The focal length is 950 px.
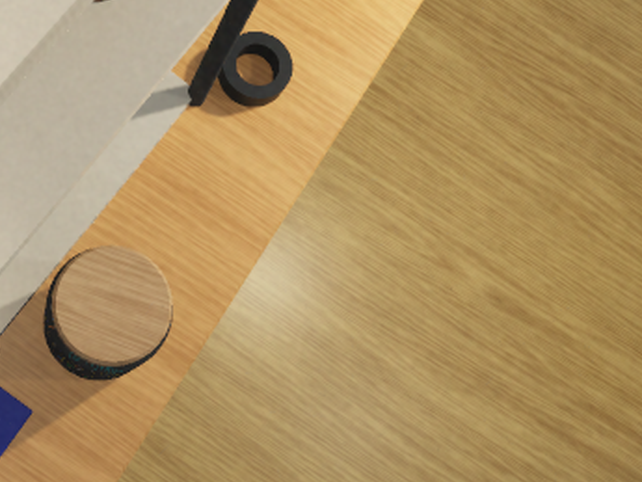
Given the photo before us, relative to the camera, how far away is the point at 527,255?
1483 millimetres

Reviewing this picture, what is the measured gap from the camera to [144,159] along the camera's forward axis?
663mm

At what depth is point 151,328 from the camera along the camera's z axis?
538 millimetres

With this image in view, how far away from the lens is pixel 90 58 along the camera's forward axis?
1.427 ft

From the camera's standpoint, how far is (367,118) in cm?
145.4

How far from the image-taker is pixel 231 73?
2.228 feet

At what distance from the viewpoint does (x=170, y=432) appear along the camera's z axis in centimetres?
127.4
